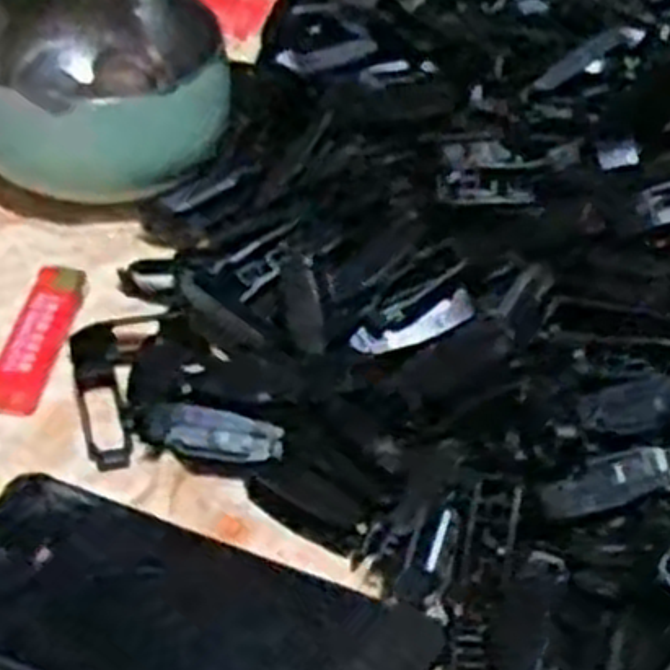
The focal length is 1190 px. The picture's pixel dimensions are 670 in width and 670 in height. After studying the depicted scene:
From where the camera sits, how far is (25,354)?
48.6 centimetres

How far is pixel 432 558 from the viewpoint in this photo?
1.319 feet

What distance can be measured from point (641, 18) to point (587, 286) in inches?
5.35

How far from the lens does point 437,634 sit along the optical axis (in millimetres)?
392

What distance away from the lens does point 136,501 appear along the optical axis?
1.436ft

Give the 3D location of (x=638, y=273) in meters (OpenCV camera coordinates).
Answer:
(0.110, -0.022, 0.430)

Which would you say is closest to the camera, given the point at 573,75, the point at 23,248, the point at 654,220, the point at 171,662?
the point at 171,662

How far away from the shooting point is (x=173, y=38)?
579 millimetres

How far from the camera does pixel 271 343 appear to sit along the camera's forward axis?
0.470m

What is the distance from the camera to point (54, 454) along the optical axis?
0.447m

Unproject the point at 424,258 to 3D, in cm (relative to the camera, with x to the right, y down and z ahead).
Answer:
(3.6, -3.0, 47.3)

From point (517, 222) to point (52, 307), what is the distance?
19.4cm

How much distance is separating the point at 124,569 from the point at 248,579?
0.140 feet

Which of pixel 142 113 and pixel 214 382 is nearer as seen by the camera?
pixel 214 382

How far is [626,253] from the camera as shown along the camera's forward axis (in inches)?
17.18

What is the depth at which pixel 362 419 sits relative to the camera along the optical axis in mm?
438

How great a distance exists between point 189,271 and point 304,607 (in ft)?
0.534

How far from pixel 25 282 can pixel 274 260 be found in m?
0.113

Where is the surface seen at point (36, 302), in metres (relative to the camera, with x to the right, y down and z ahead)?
(-0.122, -0.012, 0.504)

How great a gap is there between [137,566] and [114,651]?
34 mm

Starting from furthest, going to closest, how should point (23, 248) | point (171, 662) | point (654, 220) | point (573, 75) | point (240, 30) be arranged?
point (240, 30) > point (23, 248) > point (573, 75) > point (654, 220) > point (171, 662)

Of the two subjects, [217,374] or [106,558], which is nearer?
[106,558]

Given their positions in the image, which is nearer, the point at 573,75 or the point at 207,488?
the point at 207,488
